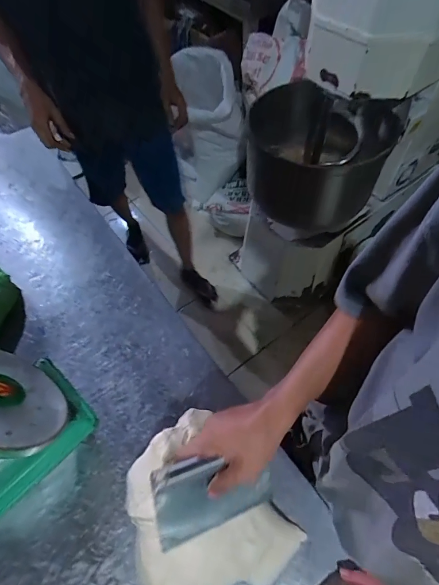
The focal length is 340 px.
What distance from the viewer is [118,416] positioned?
1.851 feet

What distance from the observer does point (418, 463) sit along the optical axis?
9.70 inches

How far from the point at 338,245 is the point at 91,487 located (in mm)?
1145

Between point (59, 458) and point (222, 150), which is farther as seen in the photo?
point (222, 150)

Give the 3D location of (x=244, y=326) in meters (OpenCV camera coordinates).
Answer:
(0.115, 0.158, 1.557)

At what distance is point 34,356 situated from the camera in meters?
0.617

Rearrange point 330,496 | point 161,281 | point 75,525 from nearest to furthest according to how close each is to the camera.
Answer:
1. point 330,496
2. point 75,525
3. point 161,281

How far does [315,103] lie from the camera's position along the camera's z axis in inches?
41.36

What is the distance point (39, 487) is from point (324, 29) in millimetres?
1144

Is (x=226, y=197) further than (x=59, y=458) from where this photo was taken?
Yes

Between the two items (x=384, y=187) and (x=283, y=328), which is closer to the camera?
(x=384, y=187)

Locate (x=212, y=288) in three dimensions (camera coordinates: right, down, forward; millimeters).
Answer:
(-35, -18, 1645)

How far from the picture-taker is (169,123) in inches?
42.37

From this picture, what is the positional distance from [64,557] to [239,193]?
5.216 feet

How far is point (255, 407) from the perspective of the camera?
15.45 inches

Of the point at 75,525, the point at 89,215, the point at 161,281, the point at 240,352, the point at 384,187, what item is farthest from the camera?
the point at 161,281

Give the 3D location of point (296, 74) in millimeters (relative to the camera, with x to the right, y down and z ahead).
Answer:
(286, -811, 1258)

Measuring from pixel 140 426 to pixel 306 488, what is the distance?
0.909 feet

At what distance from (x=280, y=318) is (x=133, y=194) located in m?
1.101

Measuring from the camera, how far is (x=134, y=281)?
0.706 metres

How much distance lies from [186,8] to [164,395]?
1.876m

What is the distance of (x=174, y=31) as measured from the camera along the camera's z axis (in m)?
1.658

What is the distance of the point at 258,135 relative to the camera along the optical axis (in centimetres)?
127.5
